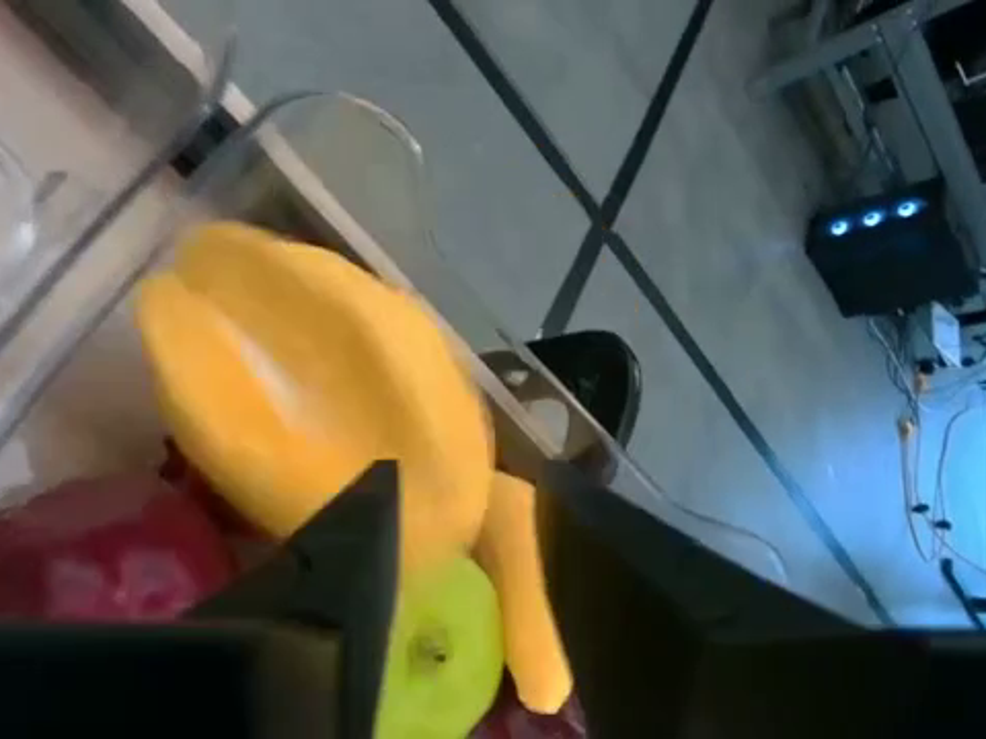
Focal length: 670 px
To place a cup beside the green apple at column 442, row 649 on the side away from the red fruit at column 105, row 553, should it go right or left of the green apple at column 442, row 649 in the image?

Right.

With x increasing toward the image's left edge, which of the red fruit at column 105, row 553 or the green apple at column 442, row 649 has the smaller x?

The green apple.

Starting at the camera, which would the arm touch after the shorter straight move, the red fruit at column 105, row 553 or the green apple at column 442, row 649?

The red fruit.

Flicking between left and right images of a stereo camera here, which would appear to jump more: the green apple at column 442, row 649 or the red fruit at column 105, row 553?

The red fruit.

